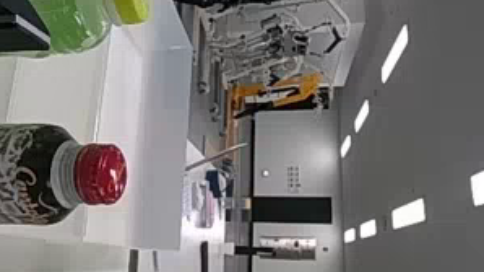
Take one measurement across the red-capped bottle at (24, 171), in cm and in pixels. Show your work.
True size ~ 6.3 cm
Edges: (24, 124), (24, 223)
Size in the image = 223 - 124 = 99 px
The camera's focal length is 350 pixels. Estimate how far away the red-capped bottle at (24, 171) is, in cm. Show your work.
Distance from the camera = focal length * true size / size in the image = 350 * 6.3 / 99 = 22.3 cm
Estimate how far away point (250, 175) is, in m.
11.234
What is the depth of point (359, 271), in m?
7.938
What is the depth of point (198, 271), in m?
1.438
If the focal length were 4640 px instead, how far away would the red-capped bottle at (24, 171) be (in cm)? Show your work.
Distance from the camera = focal length * true size / size in the image = 4640 * 6.3 / 99 = 295.3 cm
